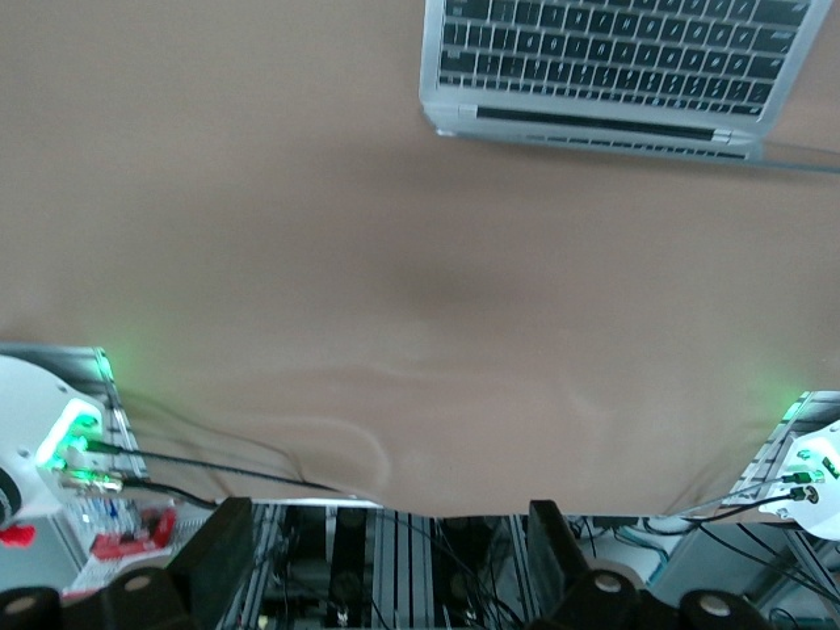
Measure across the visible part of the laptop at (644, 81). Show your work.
Real span ≈ 30.2 cm
Edge pixels: (420, 81), (793, 81)
Span in pixels = 793 − 420 = 373 px
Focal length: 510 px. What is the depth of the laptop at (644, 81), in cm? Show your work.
Depth = focal length × real span / span in pixels = 510 × 30.2 / 373 = 41.3 cm
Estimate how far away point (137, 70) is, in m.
0.390
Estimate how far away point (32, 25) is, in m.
0.371
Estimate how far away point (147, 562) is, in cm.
76.0
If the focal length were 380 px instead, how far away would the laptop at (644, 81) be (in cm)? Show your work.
Depth = focal length × real span / span in pixels = 380 × 30.2 / 373 = 30.8 cm
